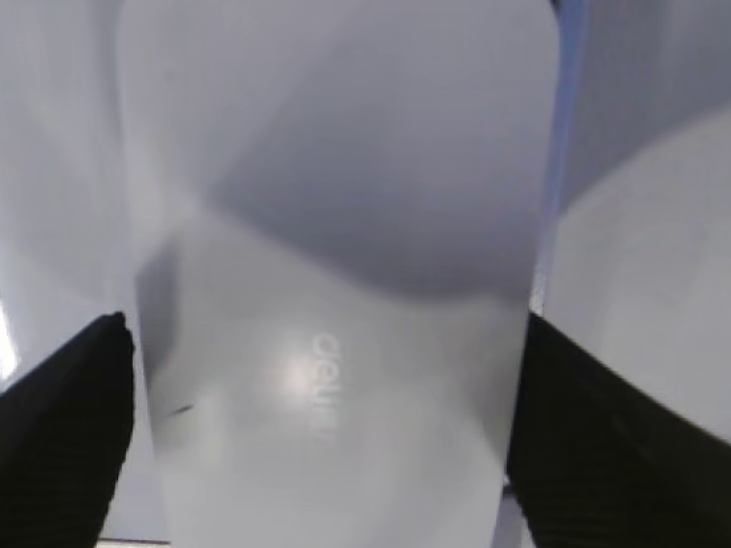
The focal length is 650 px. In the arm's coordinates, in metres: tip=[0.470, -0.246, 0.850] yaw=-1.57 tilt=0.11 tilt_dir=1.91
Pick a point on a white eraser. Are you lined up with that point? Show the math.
White eraser: pixel (333, 252)
Where the gripper would land: (310, 352)
Error right in the image ≈ 0.005 m
Error up in the image ≈ 0.028 m
Image right, in the arm's axes = (cos(yaw), sin(yaw)) = (cos(-1.57), sin(-1.57)) = (0.001, -1.000)
Image up, in the arm's axes = (-sin(yaw), cos(yaw)) = (1.000, 0.001)
Move = error right × image right + error up × image up = 0.005 × (0.001, -1.000) + 0.028 × (1.000, 0.001) = (0.028, -0.005) m
New position = tip + move = (0.470, -0.246) + (0.028, -0.005) = (0.498, -0.251) m
Length of the move = √(0.028² + (-0.005)²) = 0.028 m
Lined up (within 0.02 m)? 0.028 ≥ 0.02, so no
